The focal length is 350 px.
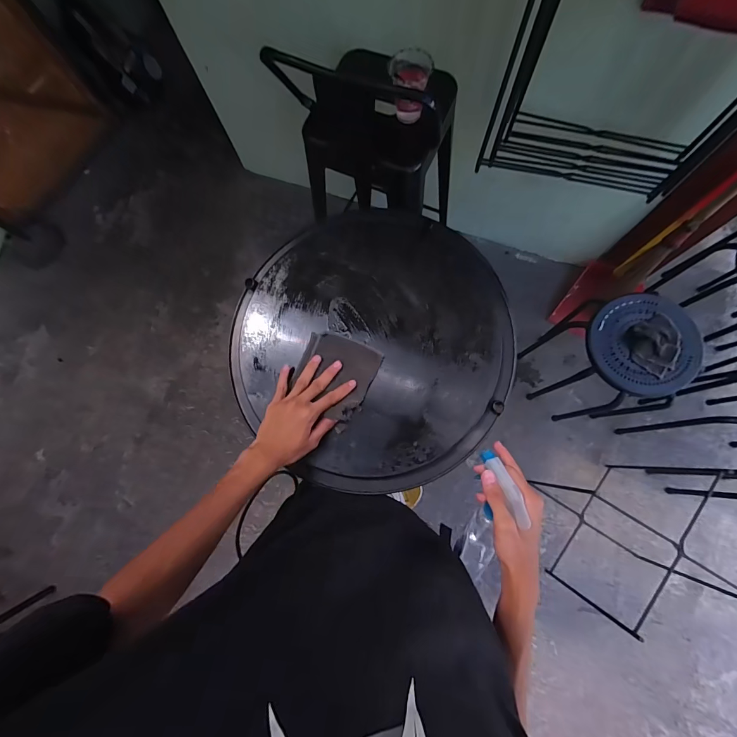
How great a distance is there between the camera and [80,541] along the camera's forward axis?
4.441 ft

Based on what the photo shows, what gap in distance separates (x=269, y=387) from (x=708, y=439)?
1.624 metres

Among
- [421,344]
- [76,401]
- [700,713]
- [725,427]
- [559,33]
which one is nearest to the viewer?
[421,344]

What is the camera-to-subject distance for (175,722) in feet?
0.514

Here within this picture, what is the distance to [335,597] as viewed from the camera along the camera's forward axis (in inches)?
9.84

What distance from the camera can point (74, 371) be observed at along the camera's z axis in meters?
1.530

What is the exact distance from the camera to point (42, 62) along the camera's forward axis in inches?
53.15

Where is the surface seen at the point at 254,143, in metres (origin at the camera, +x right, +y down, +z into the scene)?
(-0.455, -0.895, 1.408)

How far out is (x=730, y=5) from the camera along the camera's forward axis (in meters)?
0.444

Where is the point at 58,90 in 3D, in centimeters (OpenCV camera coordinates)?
(-125.1, -112.3, 142.9)

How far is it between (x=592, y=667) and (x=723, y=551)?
0.611 meters

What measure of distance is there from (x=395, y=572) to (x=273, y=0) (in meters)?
1.385

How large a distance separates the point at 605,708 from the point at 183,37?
2548mm

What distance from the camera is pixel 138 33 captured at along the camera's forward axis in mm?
1608

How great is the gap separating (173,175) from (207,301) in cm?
65.5

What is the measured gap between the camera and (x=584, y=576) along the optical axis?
1.228m

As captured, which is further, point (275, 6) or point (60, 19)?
point (60, 19)

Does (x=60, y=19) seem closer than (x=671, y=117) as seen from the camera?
No

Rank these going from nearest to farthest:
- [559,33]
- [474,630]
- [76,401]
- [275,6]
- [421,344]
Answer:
[474,630] → [421,344] → [559,33] → [275,6] → [76,401]

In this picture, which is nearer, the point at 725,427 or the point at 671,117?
the point at 671,117

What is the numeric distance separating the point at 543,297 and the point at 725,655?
1353 mm

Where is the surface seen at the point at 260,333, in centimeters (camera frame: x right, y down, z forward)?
(-17.6, -5.7, 57.7)

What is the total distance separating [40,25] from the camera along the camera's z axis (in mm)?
1315
